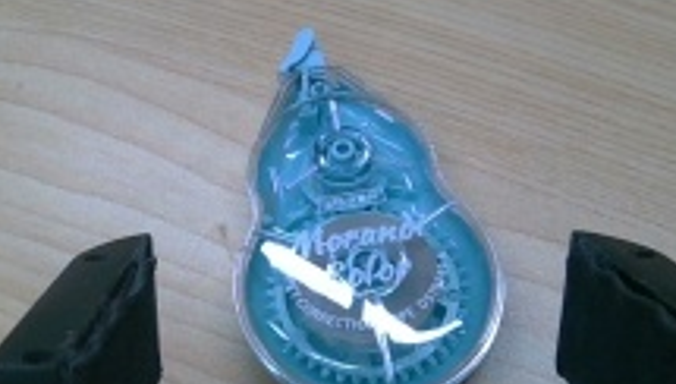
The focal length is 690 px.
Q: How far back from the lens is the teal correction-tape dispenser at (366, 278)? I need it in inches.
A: Around 5.1 in.
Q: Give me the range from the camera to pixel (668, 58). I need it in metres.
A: About 0.181 m from the camera.
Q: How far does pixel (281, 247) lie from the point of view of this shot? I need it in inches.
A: Close to 5.3 in.
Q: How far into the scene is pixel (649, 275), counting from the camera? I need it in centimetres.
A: It's roughly 8.3 cm from the lens.
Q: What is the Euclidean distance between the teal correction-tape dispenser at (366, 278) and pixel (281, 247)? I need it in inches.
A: roughly 0.7 in
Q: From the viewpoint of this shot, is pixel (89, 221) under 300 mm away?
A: yes
